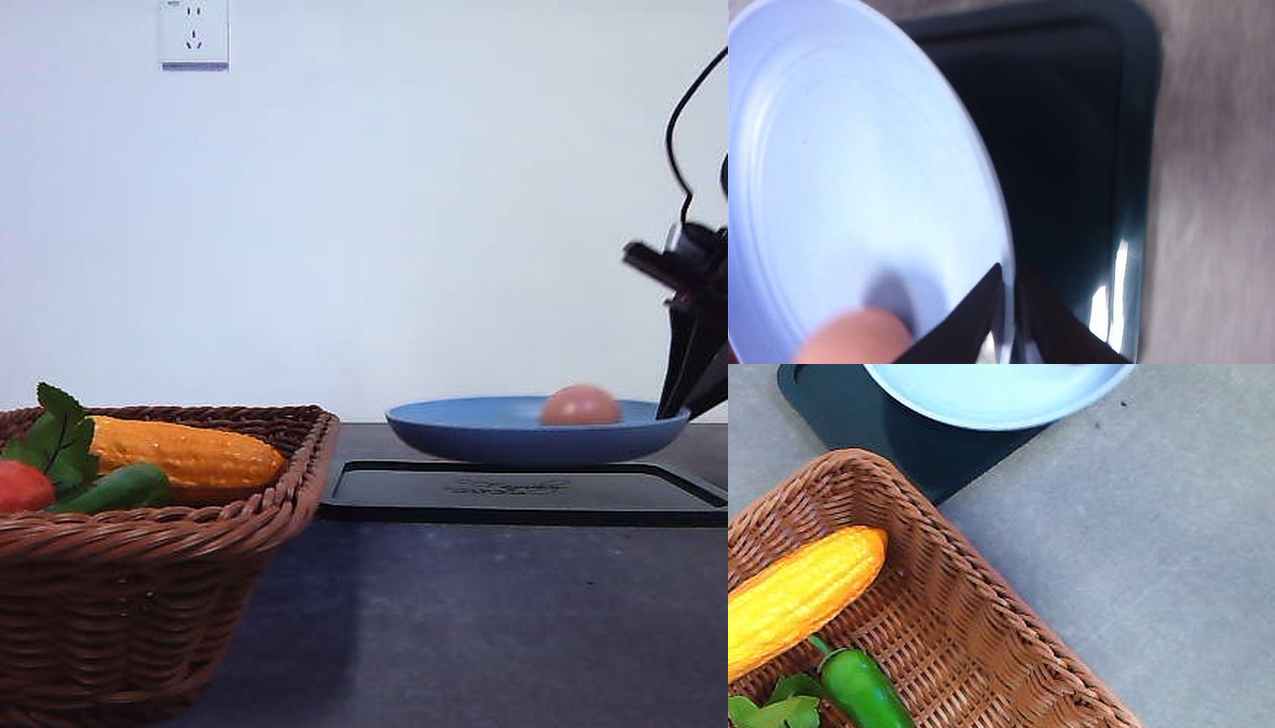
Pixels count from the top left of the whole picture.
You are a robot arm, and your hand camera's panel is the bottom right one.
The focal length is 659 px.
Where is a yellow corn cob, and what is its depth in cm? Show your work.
Position in the image: (781, 607)
Opposite edges: (762, 571), (806, 638)
Apparent size = sqrt((806 - 762)^2 + (638 - 571)^2) = 80 px
Physical size ≈ 4.6 cm
Distance from the camera = focal length * physical size / apparent size = 659 * 4.6 / 80 = 37.9 cm
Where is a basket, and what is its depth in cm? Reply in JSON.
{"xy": [1003, 682], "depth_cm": 38.3}
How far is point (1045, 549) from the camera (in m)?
0.432
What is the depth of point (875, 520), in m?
0.411
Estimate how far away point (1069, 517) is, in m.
0.439
